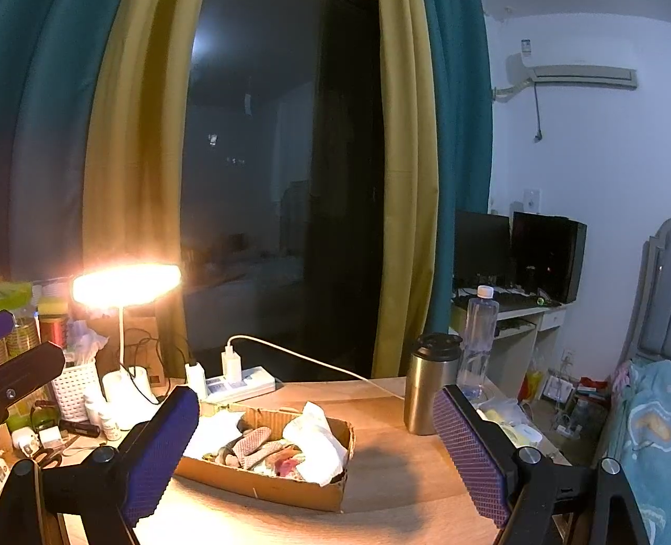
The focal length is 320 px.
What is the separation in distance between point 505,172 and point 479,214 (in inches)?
27.04

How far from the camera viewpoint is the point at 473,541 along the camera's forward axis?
0.864 ft

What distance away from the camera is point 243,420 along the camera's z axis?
0.433m

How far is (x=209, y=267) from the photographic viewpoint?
902 mm

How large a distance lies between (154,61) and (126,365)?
0.681m

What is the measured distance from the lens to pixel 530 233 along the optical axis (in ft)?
5.251

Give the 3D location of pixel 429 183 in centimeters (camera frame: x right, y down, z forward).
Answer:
(32.6, -30.8, 104.9)

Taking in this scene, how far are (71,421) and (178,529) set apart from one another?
0.304 m

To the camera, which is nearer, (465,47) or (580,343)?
(465,47)

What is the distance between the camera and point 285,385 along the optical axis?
647 millimetres

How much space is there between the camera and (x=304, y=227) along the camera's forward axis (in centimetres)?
104.8

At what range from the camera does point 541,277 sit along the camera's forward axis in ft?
5.004

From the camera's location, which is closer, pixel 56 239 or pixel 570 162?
pixel 56 239

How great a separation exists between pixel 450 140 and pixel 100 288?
45.68 inches

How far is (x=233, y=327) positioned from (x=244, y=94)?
776 mm

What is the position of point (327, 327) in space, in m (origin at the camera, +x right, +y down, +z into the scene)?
(-0.028, 0.190, 1.106)

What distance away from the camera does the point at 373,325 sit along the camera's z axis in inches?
46.58

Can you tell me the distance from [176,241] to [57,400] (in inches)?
16.50

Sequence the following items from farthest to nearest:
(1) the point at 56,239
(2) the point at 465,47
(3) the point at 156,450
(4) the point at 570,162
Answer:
(4) the point at 570,162 → (2) the point at 465,47 → (1) the point at 56,239 → (3) the point at 156,450

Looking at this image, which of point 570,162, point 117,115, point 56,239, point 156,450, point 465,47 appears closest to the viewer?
point 156,450

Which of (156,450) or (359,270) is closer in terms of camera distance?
(156,450)

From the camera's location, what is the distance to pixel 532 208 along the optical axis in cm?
170.9

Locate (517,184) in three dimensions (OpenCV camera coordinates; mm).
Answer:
(1201, -597, 1830)
